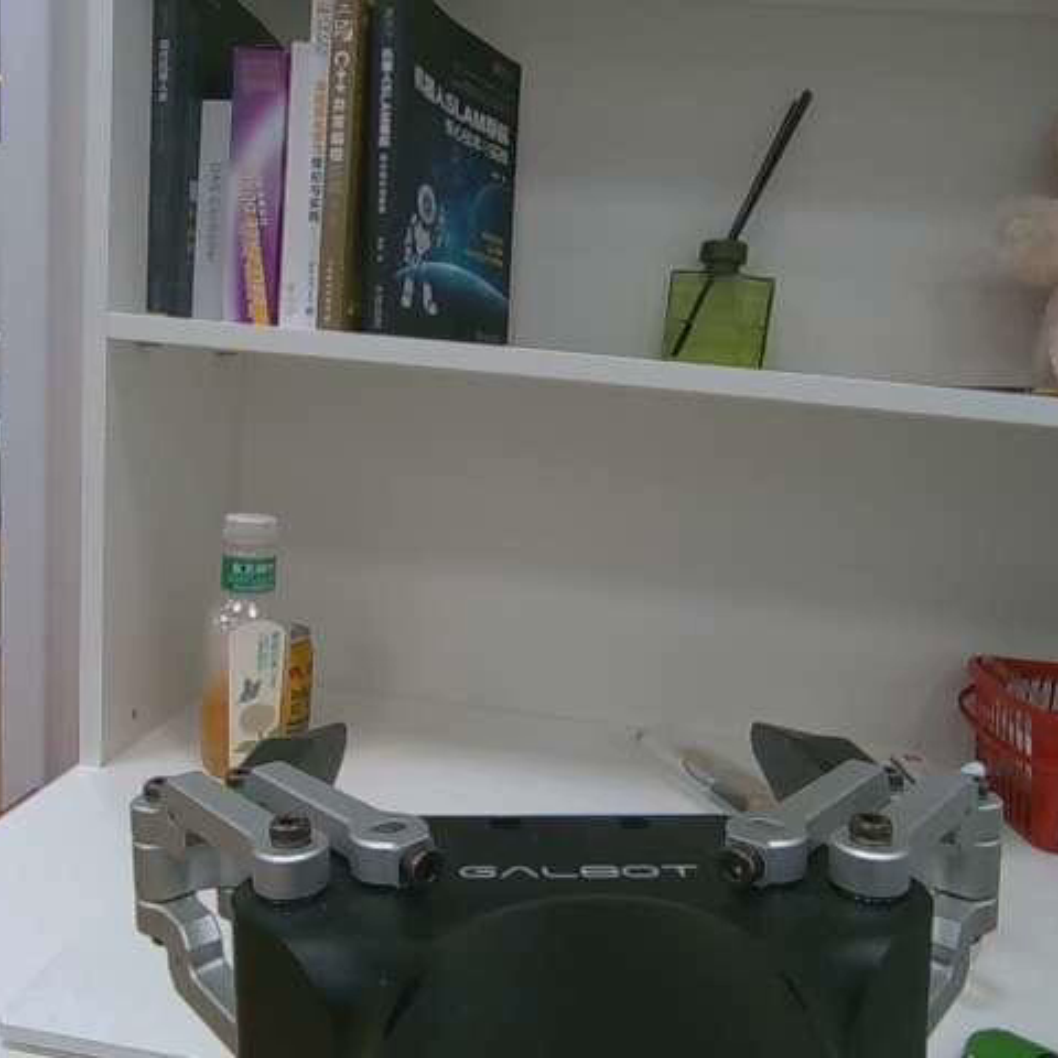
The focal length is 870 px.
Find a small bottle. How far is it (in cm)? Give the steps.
Location: (730, 314)
Endpoints: (668, 296), (771, 307)
Size in the image = √((771 - 668)² + (307 - 296)²) = 104 px
True size ≈ 8.5 cm
Depth = focal length × true size / size in the image = 870 × 8.5 / 104 = 71.1 cm
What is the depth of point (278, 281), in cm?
63.6
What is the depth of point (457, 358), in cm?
53.8
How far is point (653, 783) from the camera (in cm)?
71.7
